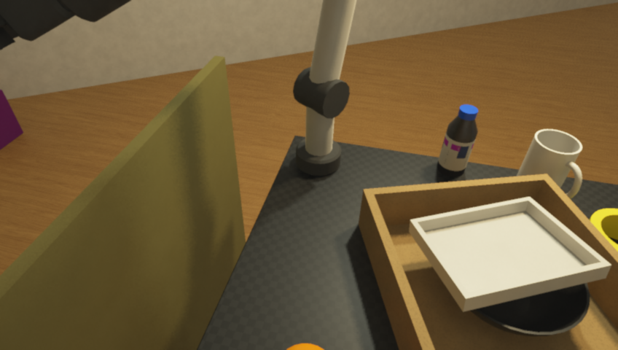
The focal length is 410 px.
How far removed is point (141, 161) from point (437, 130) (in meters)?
1.977

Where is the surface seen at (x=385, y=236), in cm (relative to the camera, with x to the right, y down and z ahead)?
(10.2, 8.2, 54.9)

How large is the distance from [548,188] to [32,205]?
193.0 cm

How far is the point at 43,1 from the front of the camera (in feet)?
0.947

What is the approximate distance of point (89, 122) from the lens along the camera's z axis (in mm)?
2277

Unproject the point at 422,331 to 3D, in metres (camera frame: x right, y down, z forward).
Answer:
(0.122, 0.168, 0.446)

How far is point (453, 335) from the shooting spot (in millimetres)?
521

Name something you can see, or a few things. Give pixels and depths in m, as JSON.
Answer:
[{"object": "mug", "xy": [553, 160], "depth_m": 0.664}, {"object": "tray", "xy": [504, 252], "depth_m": 0.537}, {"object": "bottle", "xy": [458, 142], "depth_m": 0.716}]

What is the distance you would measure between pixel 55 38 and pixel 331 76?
2.332 metres

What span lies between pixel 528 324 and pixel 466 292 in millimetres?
134

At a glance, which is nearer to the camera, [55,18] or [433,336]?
[55,18]

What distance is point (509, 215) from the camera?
1.969ft

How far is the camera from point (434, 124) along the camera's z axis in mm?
2341

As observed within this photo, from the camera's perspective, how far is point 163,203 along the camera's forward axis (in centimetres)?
65.3

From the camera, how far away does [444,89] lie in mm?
2661

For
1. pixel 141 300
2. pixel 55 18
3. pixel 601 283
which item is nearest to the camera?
pixel 55 18

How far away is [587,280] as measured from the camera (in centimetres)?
48.9
